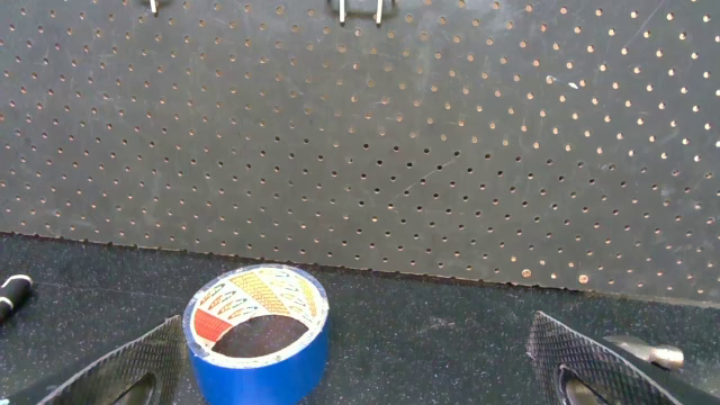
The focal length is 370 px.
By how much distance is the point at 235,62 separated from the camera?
0.307m

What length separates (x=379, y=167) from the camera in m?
0.321

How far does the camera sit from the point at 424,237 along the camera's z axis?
337 mm

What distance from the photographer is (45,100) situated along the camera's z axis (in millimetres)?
335

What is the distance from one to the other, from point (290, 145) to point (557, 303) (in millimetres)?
275

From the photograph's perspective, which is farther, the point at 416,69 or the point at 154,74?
the point at 154,74

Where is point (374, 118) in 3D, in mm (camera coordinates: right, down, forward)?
(13, -73, 309)

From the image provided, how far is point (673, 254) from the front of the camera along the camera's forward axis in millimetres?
319

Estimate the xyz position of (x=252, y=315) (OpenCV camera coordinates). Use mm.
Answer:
(-84, 87, 293)

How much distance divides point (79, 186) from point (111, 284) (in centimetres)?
11.2

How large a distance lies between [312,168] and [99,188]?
216mm

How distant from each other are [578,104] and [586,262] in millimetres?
140

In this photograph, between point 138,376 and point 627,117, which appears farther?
point 627,117

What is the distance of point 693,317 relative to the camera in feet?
1.042

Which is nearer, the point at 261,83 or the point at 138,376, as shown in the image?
the point at 138,376

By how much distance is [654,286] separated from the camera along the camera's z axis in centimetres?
32.9

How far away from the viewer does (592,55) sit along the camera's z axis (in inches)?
10.98

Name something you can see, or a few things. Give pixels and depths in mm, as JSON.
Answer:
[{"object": "tape roll", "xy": [260, 332], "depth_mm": 283}]
